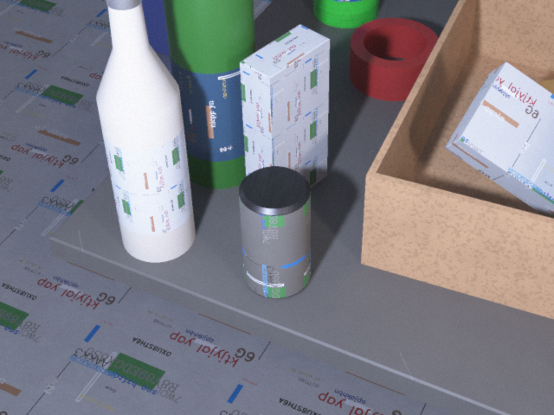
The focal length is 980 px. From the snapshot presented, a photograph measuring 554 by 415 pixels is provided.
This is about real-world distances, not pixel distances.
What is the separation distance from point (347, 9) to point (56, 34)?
136.4cm

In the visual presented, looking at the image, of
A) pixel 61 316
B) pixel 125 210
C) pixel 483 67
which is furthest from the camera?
pixel 61 316

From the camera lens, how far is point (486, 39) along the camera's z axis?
4.012ft

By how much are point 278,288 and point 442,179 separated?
0.815 ft

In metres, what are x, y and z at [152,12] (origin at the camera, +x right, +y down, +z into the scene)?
(-0.293, -0.461, 2.314)

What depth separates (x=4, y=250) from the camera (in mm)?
1923

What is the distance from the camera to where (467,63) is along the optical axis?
4.034ft

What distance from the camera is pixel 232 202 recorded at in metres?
1.060

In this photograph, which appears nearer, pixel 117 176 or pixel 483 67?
pixel 117 176

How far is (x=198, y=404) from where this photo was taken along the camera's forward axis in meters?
1.653

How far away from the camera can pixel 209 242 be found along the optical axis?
3.337 feet

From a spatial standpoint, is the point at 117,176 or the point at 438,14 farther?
the point at 438,14

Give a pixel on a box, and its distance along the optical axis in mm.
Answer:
(287, 104), 961 mm

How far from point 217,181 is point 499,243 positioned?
0.323m

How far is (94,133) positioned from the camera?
7.145 ft

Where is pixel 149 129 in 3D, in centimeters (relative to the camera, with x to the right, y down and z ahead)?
(-11.5, -7.0, 88.0)

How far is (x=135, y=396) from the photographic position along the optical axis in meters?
1.667

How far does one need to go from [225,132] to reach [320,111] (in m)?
0.101
